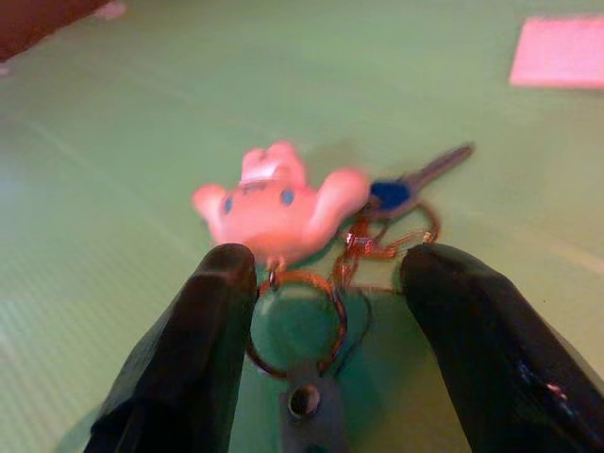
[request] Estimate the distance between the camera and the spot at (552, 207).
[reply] approx. 115 millimetres
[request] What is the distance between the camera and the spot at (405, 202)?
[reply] approx. 122 millimetres
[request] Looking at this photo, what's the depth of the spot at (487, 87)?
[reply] approx. 154 millimetres
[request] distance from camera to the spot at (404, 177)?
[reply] approx. 133 millimetres
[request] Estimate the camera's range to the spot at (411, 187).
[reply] approx. 127 millimetres
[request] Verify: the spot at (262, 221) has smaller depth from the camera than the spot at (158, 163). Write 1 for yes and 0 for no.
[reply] 1
